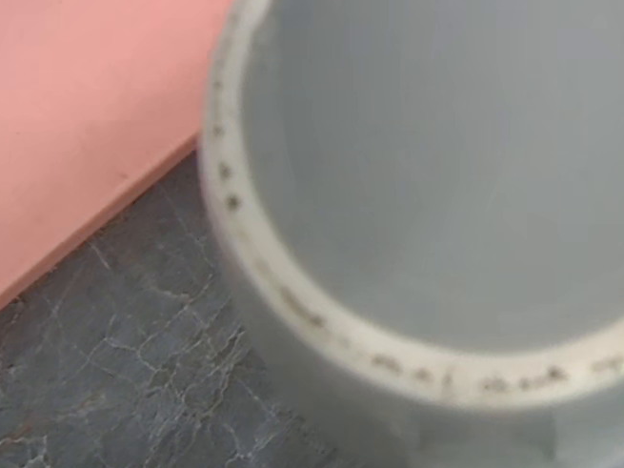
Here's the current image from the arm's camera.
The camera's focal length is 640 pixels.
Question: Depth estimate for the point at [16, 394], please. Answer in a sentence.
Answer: That's 0.216 metres.

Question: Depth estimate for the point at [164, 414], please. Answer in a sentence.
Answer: That's 0.203 metres.

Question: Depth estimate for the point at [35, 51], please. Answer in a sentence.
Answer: That's 0.240 metres.

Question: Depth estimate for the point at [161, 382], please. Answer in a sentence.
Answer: That's 0.206 metres.

